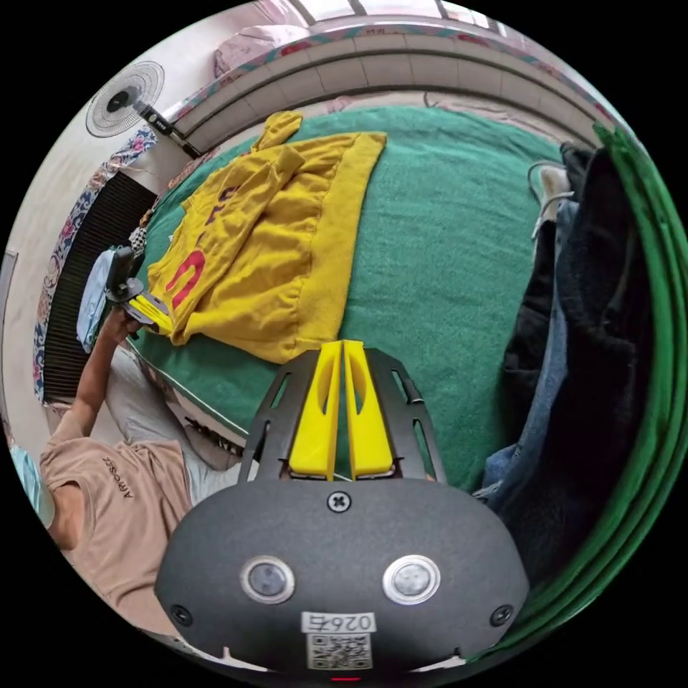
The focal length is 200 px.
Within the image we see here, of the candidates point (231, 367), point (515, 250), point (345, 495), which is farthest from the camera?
point (231, 367)

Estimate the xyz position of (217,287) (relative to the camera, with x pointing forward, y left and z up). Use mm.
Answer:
(393, 291, 138)

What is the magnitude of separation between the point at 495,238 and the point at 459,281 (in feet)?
0.382

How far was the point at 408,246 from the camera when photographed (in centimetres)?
28.1

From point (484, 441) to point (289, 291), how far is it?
1.178ft

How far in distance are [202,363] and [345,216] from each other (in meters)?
0.412

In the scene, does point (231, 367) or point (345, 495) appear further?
point (231, 367)

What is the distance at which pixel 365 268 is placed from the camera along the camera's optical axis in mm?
292

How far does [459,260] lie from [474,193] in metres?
0.173

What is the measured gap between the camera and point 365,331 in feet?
0.916

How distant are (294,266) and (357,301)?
0.121 meters

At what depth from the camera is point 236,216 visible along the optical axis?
0.402 m

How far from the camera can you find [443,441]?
0.232 m

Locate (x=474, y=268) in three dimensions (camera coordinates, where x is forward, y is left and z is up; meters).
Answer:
(0.253, -0.190, 0.120)

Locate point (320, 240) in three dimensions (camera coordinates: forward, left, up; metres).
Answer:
(0.298, 0.042, 0.174)

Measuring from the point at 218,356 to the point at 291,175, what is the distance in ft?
1.434

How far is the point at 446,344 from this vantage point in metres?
0.250

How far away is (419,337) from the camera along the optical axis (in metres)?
0.260

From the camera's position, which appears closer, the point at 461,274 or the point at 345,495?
the point at 345,495

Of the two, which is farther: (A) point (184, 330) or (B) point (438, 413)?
(A) point (184, 330)

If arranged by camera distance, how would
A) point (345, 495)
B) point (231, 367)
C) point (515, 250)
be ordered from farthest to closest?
1. point (231, 367)
2. point (515, 250)
3. point (345, 495)

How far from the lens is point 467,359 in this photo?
0.240 m

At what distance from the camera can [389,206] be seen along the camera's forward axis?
298mm
